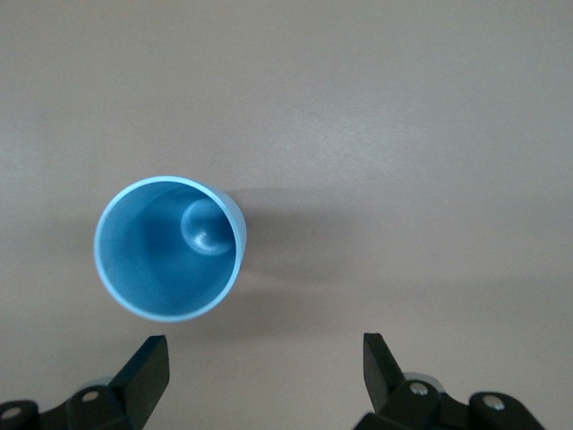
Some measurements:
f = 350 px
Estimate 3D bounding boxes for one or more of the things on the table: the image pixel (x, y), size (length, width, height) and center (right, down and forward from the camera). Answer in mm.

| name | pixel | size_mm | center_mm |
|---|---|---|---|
| blue plastic cup | [167, 248] | [78, 77, 92] | [-64, 16, 235] |

